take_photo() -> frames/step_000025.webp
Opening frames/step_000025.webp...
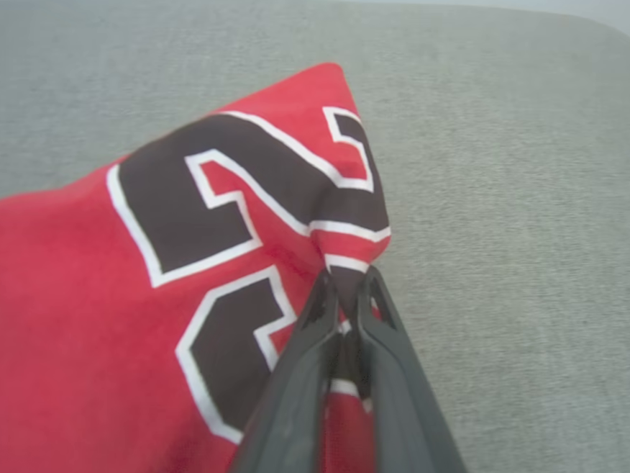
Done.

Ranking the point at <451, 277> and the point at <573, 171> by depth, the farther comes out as the point at <573, 171>.
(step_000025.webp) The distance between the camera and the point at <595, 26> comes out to 27 cm.
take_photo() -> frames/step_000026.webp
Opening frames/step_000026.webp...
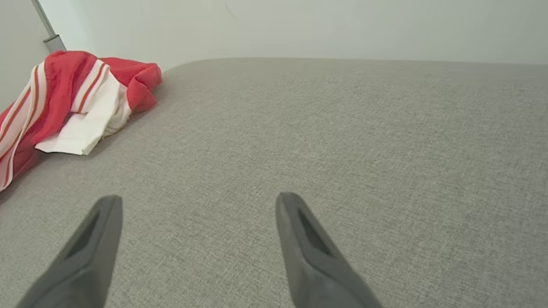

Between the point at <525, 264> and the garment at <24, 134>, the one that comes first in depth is the point at <525, 264>.
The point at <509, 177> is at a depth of 21 cm.
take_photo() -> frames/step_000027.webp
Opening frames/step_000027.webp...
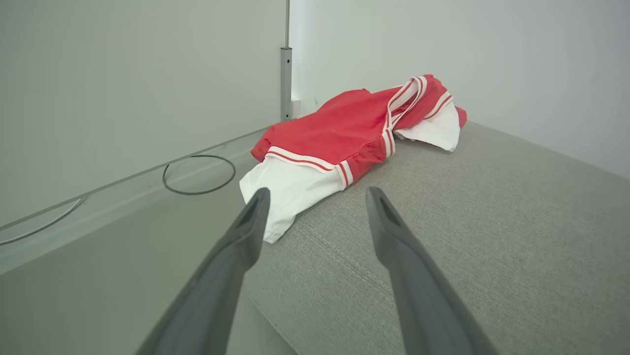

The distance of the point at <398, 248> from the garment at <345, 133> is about 27 cm.
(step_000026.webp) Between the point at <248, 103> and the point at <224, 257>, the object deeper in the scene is the point at <248, 103>.
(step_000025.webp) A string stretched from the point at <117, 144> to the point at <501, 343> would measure 21 cm.
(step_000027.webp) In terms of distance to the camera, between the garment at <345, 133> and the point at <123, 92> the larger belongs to the point at <123, 92>.
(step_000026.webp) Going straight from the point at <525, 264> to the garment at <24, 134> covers 44 cm.
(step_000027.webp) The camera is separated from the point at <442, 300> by 6 cm.
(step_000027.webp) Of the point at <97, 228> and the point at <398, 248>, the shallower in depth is the point at <398, 248>.
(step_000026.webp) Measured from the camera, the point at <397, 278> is 18 cm away.
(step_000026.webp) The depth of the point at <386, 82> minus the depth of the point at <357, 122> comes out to 4 cm.
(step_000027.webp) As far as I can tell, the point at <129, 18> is 51 cm from the camera.
